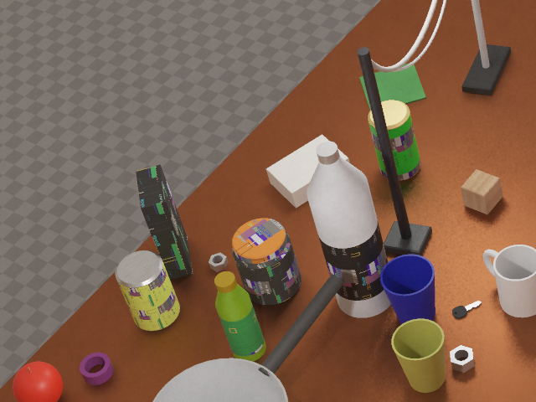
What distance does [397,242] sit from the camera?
8.490 feet

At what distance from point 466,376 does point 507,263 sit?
182mm

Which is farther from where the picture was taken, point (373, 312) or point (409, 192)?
point (409, 192)

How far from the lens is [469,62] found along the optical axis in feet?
9.377

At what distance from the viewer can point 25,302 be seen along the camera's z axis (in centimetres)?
399.1

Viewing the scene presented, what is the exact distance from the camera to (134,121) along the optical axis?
4.358 metres

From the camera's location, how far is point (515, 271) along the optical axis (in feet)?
8.136

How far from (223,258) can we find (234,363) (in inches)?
12.22

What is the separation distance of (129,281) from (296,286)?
25.3 cm

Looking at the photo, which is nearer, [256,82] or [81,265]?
[81,265]

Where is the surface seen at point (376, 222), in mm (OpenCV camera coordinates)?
(155, 31, 2423)

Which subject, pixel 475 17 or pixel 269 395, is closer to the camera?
pixel 269 395

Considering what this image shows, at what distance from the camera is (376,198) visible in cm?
268.3

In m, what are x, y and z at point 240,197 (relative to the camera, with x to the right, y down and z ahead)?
(-0.044, -0.006, 2.752)

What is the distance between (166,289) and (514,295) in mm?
521

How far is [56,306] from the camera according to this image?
3960 mm

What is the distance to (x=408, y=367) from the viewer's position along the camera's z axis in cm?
235.2
